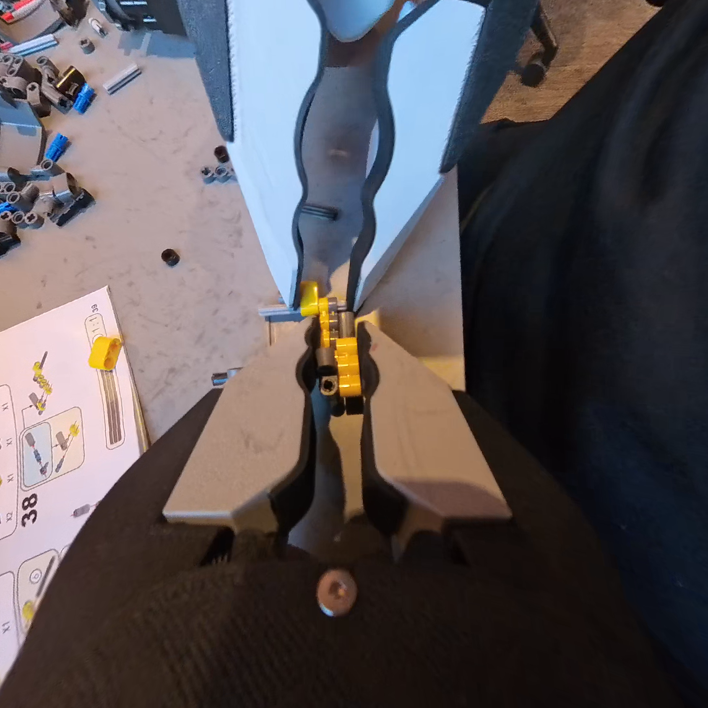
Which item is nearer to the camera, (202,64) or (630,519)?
(202,64)

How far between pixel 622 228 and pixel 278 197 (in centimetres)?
11.7

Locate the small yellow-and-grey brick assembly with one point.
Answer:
[341, 363]

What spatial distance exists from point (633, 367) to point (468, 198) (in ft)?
0.420

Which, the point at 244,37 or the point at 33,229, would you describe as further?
the point at 33,229

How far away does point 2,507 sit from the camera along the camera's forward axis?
0.140 m

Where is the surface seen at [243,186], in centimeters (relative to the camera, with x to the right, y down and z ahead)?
(-3.8, -5.7, 11.3)

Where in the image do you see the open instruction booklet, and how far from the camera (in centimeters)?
(25, 433), 15.1 centimeters

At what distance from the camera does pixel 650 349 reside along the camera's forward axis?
0.357 feet

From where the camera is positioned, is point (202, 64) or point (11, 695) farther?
point (202, 64)

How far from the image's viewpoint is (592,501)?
0.123 meters

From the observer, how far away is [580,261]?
0.431ft

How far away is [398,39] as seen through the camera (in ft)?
0.308

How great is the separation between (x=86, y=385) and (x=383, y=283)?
149mm

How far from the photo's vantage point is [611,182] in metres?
0.122

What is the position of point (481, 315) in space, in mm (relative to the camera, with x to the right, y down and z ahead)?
(59, -18, 162)

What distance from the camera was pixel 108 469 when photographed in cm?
13.9

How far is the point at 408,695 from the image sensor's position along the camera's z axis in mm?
41

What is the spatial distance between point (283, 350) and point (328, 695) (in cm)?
8.5

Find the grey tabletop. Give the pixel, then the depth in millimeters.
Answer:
(182, 311), 162 millimeters
